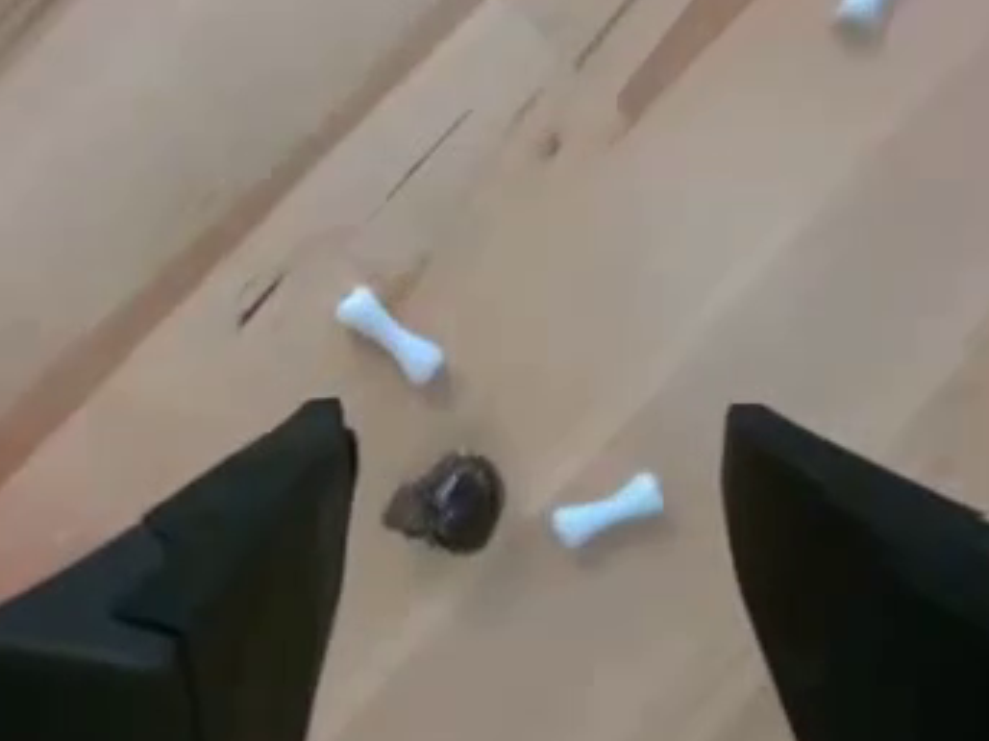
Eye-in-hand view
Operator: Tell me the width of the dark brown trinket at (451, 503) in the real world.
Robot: About 2.1 cm
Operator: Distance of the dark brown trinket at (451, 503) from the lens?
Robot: About 19.4 cm
